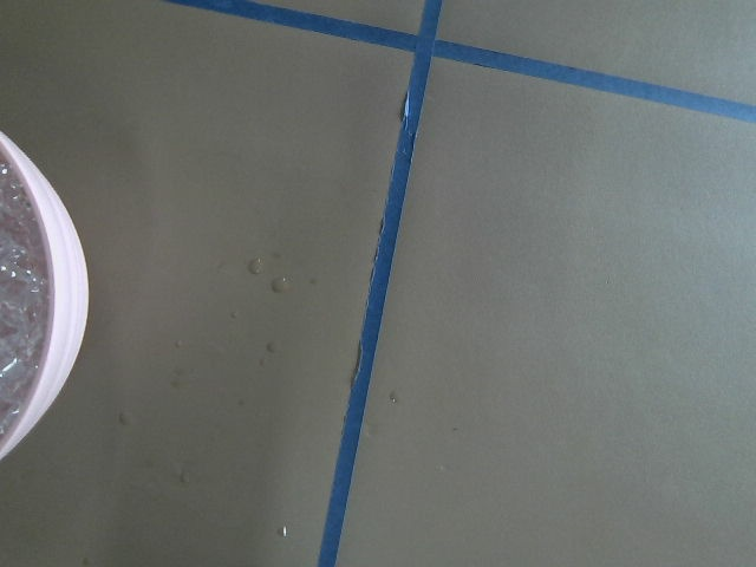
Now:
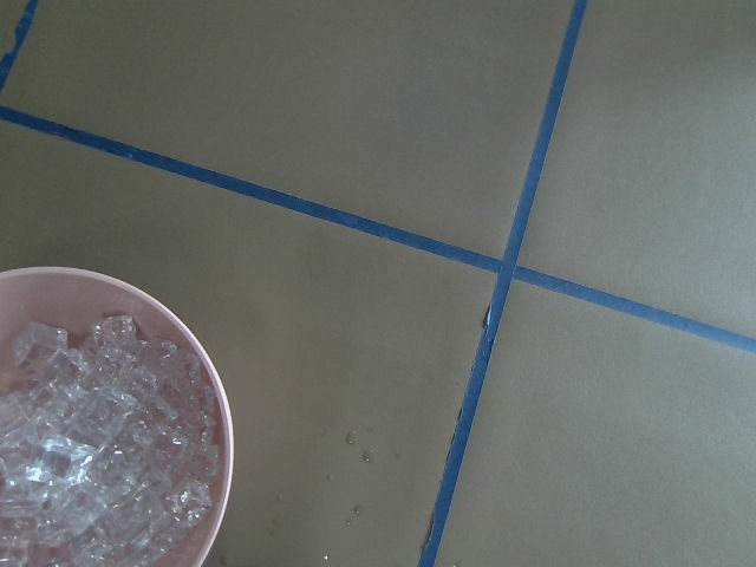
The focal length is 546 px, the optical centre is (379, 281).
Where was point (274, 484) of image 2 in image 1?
[170, 329]
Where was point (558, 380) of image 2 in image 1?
[496, 175]
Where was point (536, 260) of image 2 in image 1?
[461, 30]
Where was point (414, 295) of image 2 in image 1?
[312, 90]
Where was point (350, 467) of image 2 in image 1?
[257, 300]
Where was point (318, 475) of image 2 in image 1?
[220, 313]
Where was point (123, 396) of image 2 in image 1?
out of view
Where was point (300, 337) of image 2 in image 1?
[178, 154]
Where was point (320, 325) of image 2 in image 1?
[201, 138]
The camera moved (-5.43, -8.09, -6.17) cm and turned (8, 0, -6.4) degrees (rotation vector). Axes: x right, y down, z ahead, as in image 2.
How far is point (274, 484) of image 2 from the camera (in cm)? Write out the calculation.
In image 1: (170, 329)
Lens distortion: small
Without the rotation = (170, 329) rotated by (-8, 0, 6.4) degrees = (158, 383)
Shift in x = 158 − 274 = -116 px
Pixels from centre = 158 − 379 = -221 px
Depth = (focal length × move right − pixels from centre × move ahead) ÷ shift = (546 × (-5.43) − (-221) × (-6.17)) ÷ (-116) = (-2964.78 − 1363.57) ÷ (-116) = -4328.35 ÷ (-116) = 37.3 cm
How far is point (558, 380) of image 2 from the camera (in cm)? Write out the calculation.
In image 1: (496, 175)
Lens distortion: small
Without the rotation = (496, 175) rotated by (-8, 0, 6.4) degrees = (501, 266)
Shift in y = 266 − 380 = -114 px
Pixels from centre = 266 − 281 = -15 px
Depth = (focal length × move down − pixels from centre × move ahead) ÷ shift = (546 × (-8.09) − (-15) × (-6.17)) ÷ (-114) = (-4417.14 − 92.55) ÷ (-114) = -4509.69 ÷ (-114) = 39.6 cm
